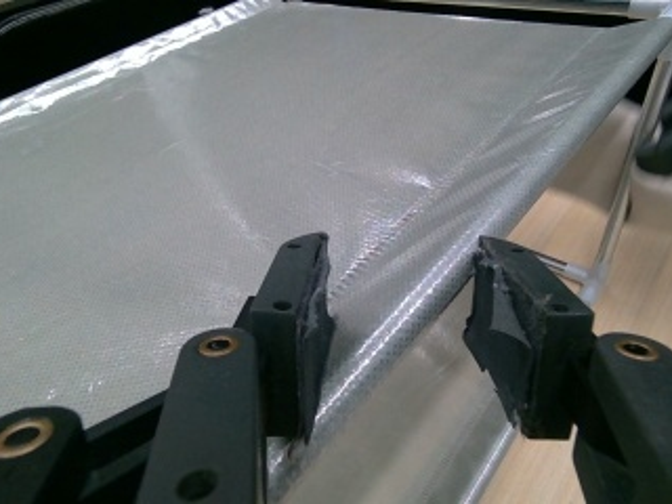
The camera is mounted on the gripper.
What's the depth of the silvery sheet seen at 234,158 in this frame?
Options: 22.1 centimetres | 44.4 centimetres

22.1 centimetres

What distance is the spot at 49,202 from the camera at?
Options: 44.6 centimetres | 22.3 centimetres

22.3 centimetres

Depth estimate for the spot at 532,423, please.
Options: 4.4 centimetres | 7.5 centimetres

7.5 centimetres

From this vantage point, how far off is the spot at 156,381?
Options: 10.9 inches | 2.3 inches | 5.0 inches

5.0 inches

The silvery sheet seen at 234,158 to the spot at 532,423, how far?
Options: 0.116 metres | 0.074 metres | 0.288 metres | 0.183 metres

0.183 metres

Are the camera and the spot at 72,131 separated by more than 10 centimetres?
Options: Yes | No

Yes

